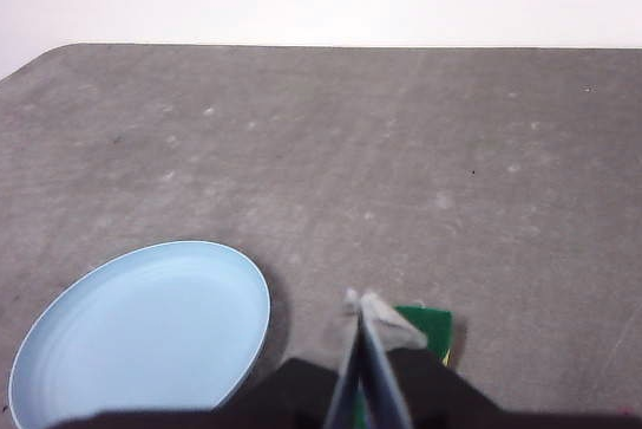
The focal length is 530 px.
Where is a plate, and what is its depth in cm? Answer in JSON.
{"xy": [161, 330], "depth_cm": 44.4}
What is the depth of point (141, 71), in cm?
84.4
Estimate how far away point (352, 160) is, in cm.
59.7
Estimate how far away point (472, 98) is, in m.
0.66
